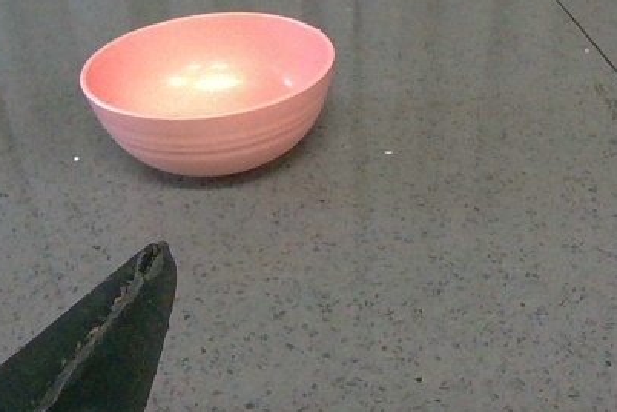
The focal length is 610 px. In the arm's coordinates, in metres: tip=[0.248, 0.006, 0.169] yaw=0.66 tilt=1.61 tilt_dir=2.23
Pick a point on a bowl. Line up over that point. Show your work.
Bowl: at (209, 93)
Spot straight below the gripper: below the image
Offset right in the image ≈ -0.104 m
Offset up in the image ≈ 0.276 m
Image right, in the arm's axes = (cos(yaw), sin(yaw)) = (cos(0.66), sin(0.66)) = (0.790, 0.613)
Image up, in the arm's axes = (-sin(yaw), cos(yaw)) = (-0.613, 0.790)
Move = offset right · image right + offset up · image up = -0.104 · (0.790, 0.613) + 0.276 · (-0.613, 0.790) = (-0.251, 0.154) m
Target = tip + move = (0.248, 0.006) + (-0.251, 0.154) = (-0.003, 0.160) m
Length of the move = √((-0.251)² + 0.154²) = 0.294 m
Lined up before moving (within 0.02 m)? 0.294 ≥ 0.02, so no
